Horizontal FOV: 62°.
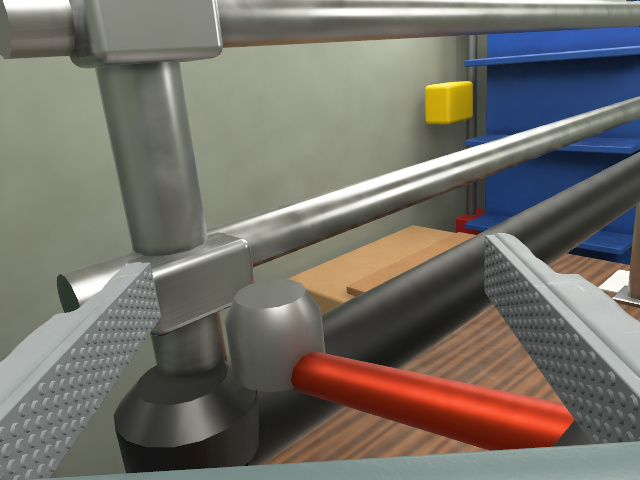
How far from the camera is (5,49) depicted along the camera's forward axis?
307mm

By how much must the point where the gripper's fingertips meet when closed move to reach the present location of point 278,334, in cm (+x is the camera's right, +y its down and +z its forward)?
(-2.3, 3.9, 9.3)

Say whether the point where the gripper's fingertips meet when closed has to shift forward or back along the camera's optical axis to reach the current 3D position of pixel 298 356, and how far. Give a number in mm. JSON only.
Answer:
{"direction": "forward", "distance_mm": 101}

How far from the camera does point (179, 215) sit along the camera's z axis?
375 mm

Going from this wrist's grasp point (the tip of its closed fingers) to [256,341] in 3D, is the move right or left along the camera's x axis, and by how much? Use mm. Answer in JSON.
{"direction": "left", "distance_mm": 35}

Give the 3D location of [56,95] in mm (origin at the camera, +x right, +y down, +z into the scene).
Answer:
(-721, -396, 1448)

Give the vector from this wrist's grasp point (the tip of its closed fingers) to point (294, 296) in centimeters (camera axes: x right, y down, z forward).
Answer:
(-1.4, 1.9, 10.7)

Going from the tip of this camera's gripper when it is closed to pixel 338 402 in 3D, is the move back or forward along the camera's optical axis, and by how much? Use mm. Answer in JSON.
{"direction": "forward", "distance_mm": 77}

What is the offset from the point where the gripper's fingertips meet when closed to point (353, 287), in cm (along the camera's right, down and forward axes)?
(11.9, 15.3, 165.7)

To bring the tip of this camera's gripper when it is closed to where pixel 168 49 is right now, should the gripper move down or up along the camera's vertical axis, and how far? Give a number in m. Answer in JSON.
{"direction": "up", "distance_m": 0.134}

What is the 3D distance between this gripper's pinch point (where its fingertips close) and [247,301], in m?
0.116

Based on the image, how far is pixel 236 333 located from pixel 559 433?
17.9 centimetres

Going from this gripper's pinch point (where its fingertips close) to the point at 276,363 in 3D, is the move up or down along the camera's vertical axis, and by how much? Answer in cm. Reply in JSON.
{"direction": "down", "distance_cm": 5.7}

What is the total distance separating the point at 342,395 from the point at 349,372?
1.2 centimetres

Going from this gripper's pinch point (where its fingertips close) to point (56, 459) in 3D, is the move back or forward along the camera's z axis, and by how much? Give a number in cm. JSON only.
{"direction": "back", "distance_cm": 7.6}

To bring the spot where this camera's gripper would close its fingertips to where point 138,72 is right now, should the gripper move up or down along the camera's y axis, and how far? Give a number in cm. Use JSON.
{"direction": "up", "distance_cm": 12.2}

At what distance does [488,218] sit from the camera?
2.603 m

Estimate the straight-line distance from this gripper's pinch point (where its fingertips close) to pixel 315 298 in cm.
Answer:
174.4

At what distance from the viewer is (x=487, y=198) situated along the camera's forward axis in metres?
2.651
